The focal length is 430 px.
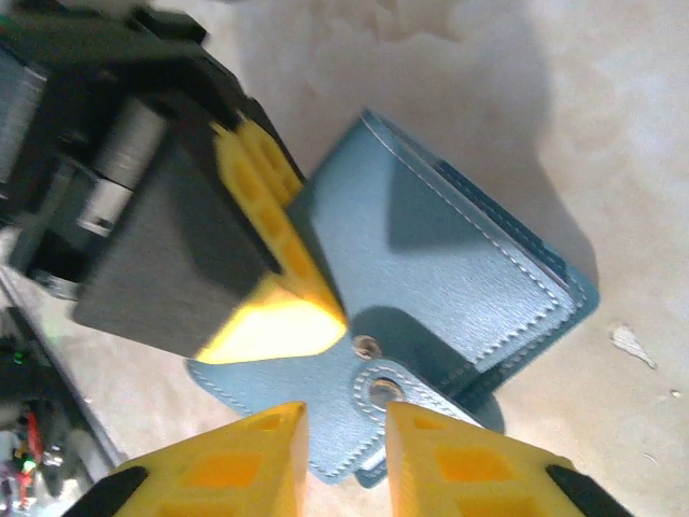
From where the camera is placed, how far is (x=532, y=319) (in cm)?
10.1

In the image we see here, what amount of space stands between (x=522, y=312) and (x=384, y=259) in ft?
0.121

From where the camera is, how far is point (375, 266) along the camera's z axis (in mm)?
116

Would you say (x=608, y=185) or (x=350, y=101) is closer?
(x=608, y=185)

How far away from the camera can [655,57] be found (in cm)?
10.7

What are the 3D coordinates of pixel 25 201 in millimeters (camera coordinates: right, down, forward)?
(-68, -13, 89)

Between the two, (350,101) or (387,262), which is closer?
(387,262)

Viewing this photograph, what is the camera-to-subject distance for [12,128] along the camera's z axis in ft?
0.226

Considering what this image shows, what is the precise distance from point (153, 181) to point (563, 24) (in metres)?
0.120

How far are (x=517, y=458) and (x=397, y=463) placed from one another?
0.068 feet

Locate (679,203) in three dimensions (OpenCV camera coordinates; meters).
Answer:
(0.082, -0.015, 0.102)

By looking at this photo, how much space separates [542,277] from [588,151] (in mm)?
43

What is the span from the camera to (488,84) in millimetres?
133

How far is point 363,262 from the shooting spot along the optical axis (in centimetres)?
11.6

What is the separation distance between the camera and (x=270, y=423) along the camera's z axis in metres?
0.080

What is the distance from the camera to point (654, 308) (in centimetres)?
10.4

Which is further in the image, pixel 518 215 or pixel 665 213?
pixel 518 215
